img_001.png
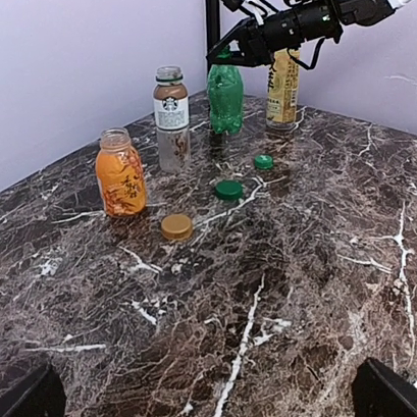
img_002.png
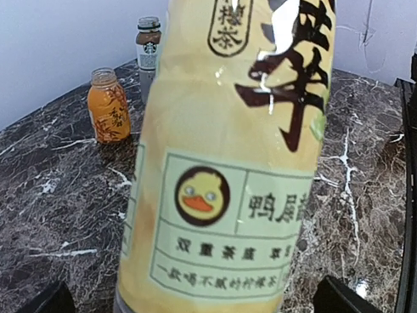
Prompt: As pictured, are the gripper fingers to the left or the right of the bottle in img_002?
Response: right

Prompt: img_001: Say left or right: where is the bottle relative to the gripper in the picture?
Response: left

